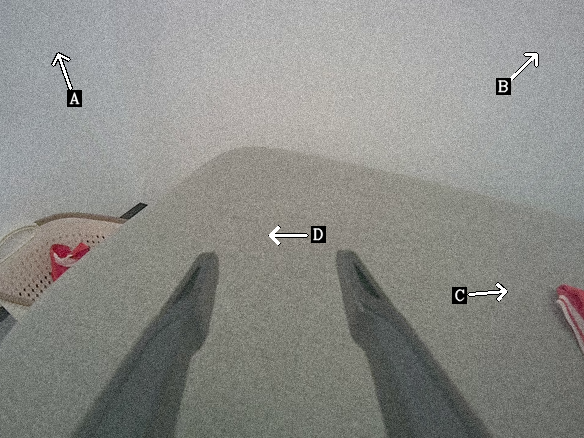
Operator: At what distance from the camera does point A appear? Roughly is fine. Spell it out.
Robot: Five hundred forty-eight millimetres
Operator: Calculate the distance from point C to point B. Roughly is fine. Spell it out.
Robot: Four hundred thirty-seven millimetres
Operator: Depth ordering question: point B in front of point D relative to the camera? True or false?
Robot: False
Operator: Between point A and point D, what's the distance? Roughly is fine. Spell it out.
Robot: Six hundred millimetres
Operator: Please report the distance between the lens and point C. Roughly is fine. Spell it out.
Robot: Two hundred ninety-one millimetres
